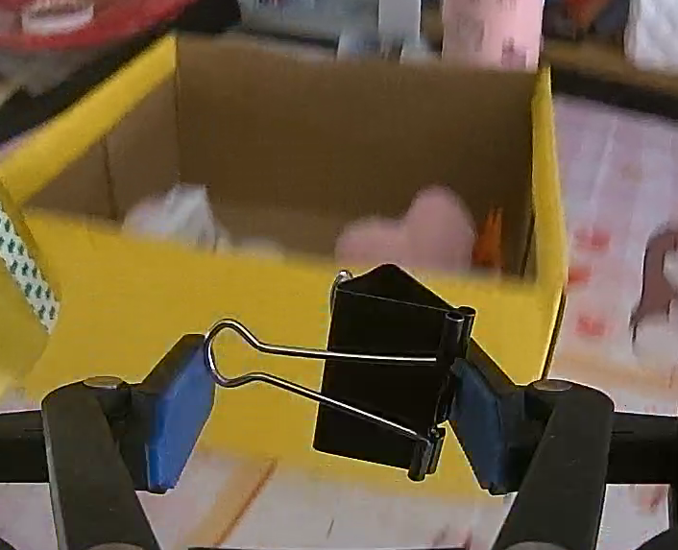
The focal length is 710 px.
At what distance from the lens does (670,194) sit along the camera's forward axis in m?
0.507

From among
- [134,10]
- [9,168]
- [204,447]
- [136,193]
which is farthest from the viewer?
[134,10]

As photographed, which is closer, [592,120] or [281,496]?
[281,496]

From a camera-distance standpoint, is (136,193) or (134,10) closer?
(136,193)

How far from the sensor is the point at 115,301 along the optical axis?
0.894ft

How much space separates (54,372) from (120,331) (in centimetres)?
5.7

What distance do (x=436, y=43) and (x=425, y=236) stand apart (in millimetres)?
429

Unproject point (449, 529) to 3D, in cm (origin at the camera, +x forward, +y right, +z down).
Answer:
(28.6, 4.6, 10.7)

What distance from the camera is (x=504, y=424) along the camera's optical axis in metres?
0.100

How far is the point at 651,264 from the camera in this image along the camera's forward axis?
43.7cm

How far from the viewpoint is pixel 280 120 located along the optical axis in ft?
1.446

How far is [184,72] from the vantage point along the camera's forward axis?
437 millimetres

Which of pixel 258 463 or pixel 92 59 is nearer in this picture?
pixel 258 463

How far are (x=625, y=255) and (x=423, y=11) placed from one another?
15.24 inches

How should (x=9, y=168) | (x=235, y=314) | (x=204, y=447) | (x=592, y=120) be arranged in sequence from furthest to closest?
(x=592, y=120)
(x=204, y=447)
(x=9, y=168)
(x=235, y=314)

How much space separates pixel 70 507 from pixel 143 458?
0.035 meters

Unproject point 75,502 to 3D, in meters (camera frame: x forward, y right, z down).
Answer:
(0.067, -0.026, 0.024)

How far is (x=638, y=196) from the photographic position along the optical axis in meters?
0.506

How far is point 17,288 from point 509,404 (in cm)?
10.6

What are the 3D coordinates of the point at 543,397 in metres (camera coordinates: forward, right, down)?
(0.099, 0.029, 0.018)

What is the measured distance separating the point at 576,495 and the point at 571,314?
344mm

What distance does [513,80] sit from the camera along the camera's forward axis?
15.35 inches

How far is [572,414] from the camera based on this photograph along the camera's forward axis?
9.1cm
